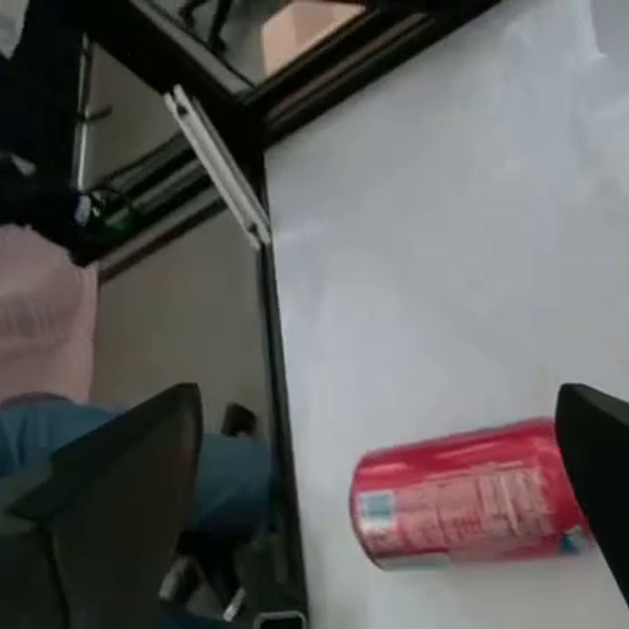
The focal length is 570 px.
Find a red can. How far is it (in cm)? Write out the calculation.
Location: (463, 497)
Edges: (452, 437), (477, 562)
Apparent size = √((477 - 452)² + (562 - 437)²) = 127 px
Physical size ≈ 5.9 cm
Distance = focal length · physical size / apparent size = 570 · 5.9 / 127 = 26.5 cm
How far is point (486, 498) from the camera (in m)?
0.26
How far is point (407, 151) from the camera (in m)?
0.45
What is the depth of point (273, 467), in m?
0.42
